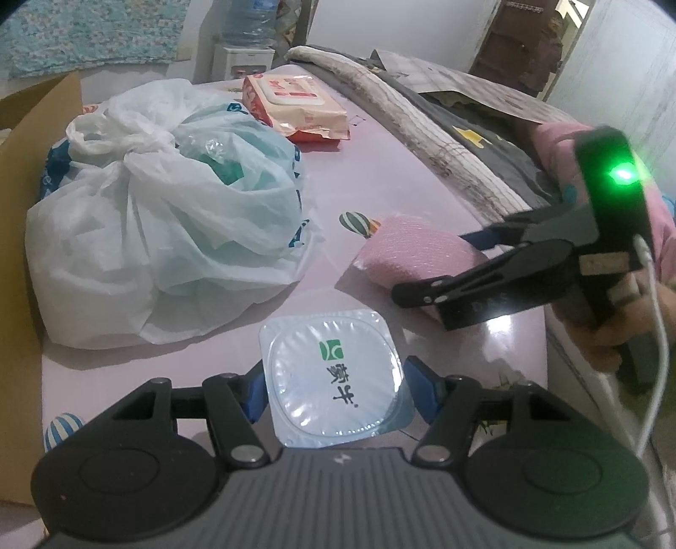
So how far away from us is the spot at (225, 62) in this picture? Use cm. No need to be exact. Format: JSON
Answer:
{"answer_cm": 117}
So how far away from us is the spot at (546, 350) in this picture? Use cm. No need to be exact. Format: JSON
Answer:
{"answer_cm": 26}
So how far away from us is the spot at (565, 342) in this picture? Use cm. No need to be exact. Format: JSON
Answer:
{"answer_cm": 28}
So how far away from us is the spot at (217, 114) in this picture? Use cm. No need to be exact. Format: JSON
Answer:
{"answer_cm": 19}
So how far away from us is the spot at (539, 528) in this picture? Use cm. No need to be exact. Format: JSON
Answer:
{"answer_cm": 3}
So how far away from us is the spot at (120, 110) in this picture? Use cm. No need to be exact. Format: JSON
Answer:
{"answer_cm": 14}
